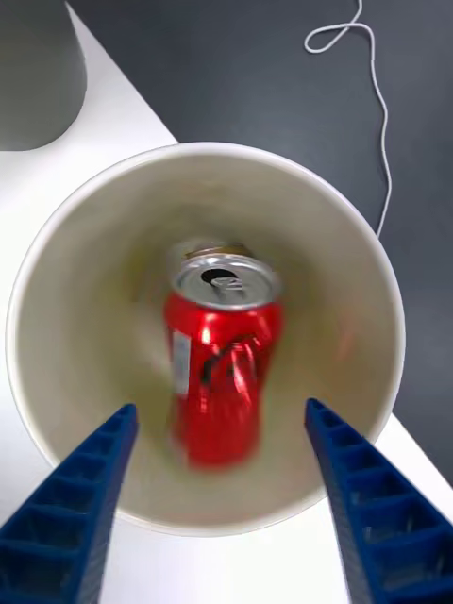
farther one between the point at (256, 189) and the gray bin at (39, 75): The gray bin at (39, 75).
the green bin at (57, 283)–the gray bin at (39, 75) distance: 7.8 inches.
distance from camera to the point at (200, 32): 19.9 inches.
